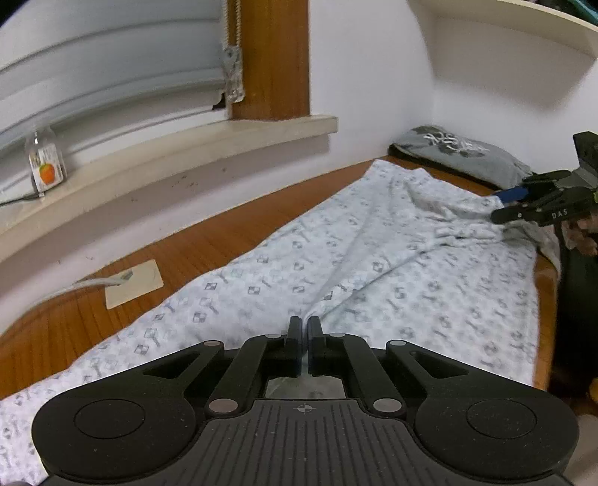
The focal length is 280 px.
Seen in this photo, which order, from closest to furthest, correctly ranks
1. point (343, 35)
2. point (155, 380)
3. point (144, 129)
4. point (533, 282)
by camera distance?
point (155, 380) → point (533, 282) → point (144, 129) → point (343, 35)

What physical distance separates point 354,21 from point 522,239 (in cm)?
46.7

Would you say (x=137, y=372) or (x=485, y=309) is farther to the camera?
(x=485, y=309)

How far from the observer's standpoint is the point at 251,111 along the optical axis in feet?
1.26

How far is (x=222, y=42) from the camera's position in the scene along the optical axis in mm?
319

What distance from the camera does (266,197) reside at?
16.59 inches

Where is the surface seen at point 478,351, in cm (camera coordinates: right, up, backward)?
(13.1, -7.1, -17.5)

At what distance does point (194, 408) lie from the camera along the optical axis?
0.199 feet

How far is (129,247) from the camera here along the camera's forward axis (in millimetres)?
298

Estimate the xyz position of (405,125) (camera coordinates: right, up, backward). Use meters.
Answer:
(0.266, 0.353, -0.656)

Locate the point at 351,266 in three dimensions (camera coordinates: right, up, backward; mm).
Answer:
(40, -8, -245)

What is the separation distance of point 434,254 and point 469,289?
5.2 cm

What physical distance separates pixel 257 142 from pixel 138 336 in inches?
10.39

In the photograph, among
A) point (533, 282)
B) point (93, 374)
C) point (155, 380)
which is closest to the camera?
point (155, 380)

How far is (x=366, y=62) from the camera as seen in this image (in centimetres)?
45.0

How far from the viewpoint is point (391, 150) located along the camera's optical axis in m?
0.63

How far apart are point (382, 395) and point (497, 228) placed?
0.33m

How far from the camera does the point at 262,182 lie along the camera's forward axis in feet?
1.36

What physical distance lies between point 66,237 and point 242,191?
0.25 metres

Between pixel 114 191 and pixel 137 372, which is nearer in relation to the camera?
pixel 137 372

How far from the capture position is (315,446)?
48mm

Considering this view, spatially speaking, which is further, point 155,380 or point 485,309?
point 485,309

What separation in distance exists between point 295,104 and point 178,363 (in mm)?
393
